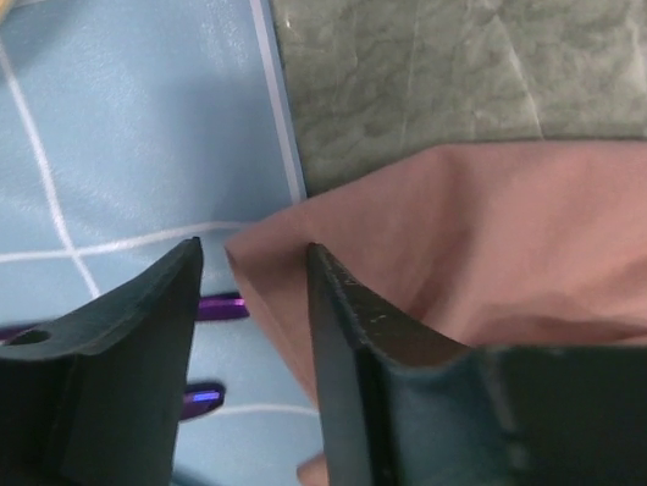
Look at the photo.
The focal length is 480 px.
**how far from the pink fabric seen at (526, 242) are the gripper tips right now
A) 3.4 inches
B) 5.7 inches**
A) 3.4 inches

